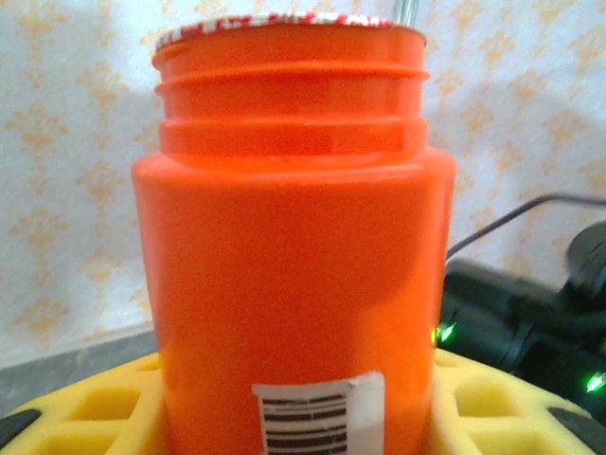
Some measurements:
Q1. Between the barcode label located at (317, 412) and pixel (132, 252), how far is it? Use centimetres.
A1. 56.2 centimeters

Q2. Between pixel (137, 234) and pixel (94, 420), how far is it? Use centimetres.
A2. 53.1 centimeters

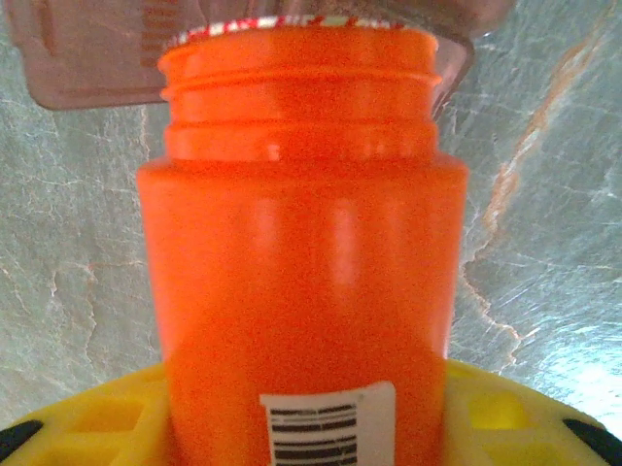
Q3. Between the dark red-brown box located at (87, 58) and the bottle located at (301, 282), how far is it? Use centimetres.
A3. 10.0 centimeters

Q4. Between pixel (528, 89) and pixel (543, 146), how far is it? Use centimetres.
A4. 1.6 centimeters

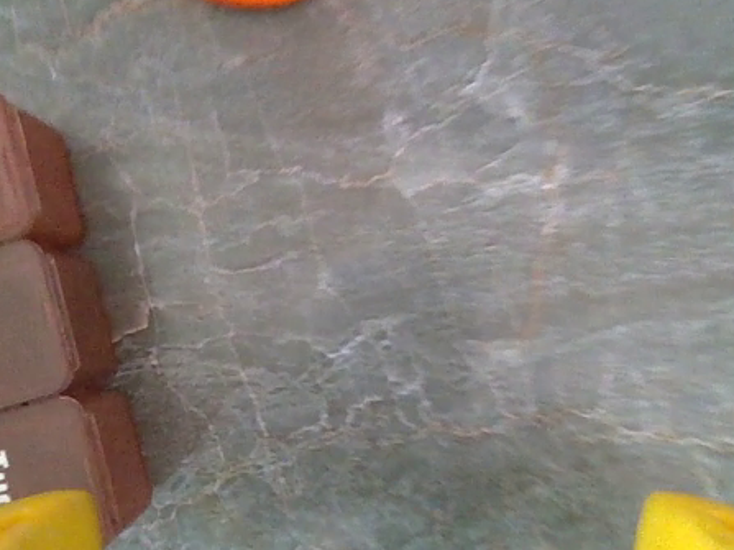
Q5. Between pixel (165, 416) and the desk located at (526, 222), how far is it? Use centimetres.
A5. 8.5 centimeters

Q6. Between pixel (514, 385) and pixel (720, 258), how far is it? Use centimetres.
A6. 4.8 centimeters

